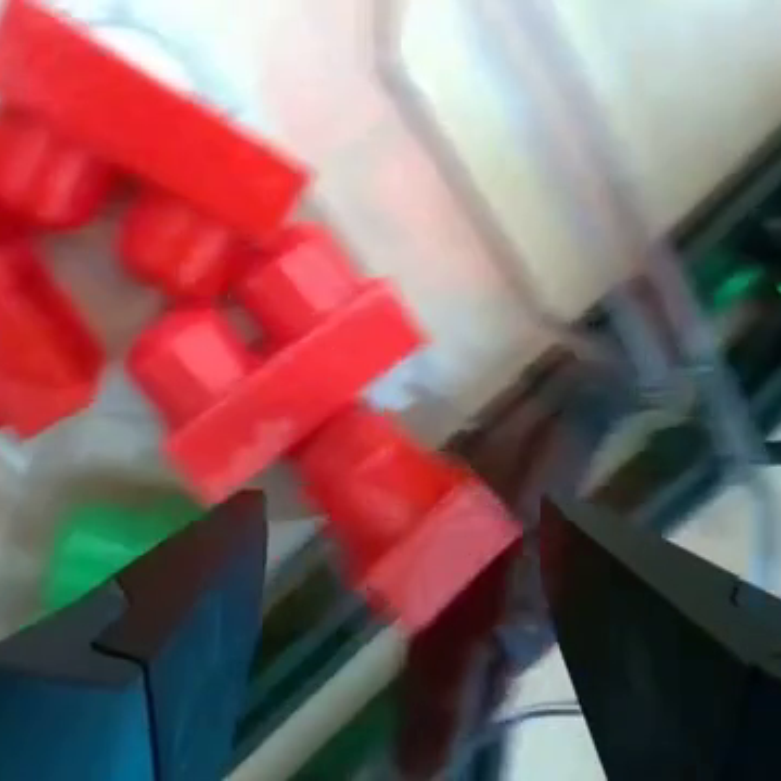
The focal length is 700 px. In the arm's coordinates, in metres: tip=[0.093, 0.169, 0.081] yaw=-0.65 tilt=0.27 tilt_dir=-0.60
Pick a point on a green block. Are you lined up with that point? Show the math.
Green block: pixel (107, 532)
Spot straight below the gripper: (321, 394)
Offset right in the image ≈ -0.050 m
Offset up in the image ≈ -0.033 m
Image right, in the arm's axes = (cos(yaw), sin(yaw)) = (cos(-0.65), sin(-0.65)) = (0.796, -0.605)
Image up, in the arm's axes = (-sin(yaw), cos(yaw)) = (0.605, 0.796)
Move = offset right × image right + offset up × image up = -0.050 × (0.796, -0.605) + (-0.033) × (0.605, 0.796) = (-0.060, 0.004) m
Goal = tip + move = (0.093, 0.169) + (-0.060, 0.004) = (0.033, 0.173) m
Distance to move = √((-0.060)² + 0.004²) = 0.060 m
Lined up (within 0.02 m)? 0.060 ≥ 0.02, so no
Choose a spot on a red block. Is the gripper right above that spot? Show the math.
Red block: pixel (55, 74)
Spot straight below the gripper: (321, 394)
Offset right in the image ≈ -0.050 m
Offset up in the image ≈ 0.066 m
Image right, in the arm's axes = (cos(yaw), sin(yaw)) = (cos(-0.65), sin(-0.65)) = (0.796, -0.605)
Image up, in the arm's axes = (-sin(yaw), cos(yaw)) = (0.605, 0.796)
Move = offset right × image right + offset up × image up = -0.050 × (0.796, -0.605) + 0.066 × (0.605, 0.796) = (0.000, 0.083) m
Goal = tip + move = (0.093, 0.169) + (0.000, 0.083) = (0.093, 0.252) m
Distance to move = √(0.000² + 0.083²) = 0.083 m
Lined up (within 0.02 m)? 0.083 ≥ 0.02, so no
